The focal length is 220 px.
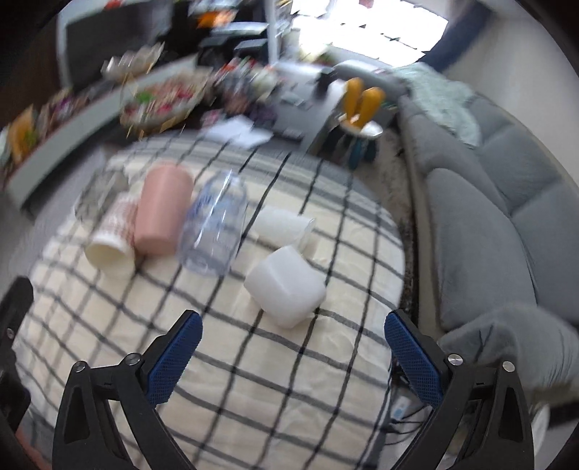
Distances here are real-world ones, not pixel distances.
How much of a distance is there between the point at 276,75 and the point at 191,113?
2.368 ft

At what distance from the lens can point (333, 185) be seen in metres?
0.366

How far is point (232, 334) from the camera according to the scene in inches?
8.66

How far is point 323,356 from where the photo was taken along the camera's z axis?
222mm

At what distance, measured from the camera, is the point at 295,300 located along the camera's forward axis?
19.5 cm

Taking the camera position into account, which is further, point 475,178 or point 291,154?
point 475,178

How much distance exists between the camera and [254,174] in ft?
1.146

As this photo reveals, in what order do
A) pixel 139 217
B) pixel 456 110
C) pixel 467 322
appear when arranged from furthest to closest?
pixel 456 110, pixel 467 322, pixel 139 217

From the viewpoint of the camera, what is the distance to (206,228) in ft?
0.695

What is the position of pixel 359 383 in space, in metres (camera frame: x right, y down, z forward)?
(0.075, 0.151, 0.210)

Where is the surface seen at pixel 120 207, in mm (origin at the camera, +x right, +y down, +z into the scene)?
(-214, -51, 214)

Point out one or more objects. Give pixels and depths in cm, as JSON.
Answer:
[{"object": "pink cup", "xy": [163, 209], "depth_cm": 22.0}]

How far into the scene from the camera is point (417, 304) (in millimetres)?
723

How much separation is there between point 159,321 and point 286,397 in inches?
6.36

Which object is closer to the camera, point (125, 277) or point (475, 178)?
point (125, 277)

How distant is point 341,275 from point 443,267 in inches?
18.18

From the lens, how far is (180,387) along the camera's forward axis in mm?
177

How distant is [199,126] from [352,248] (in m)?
0.574
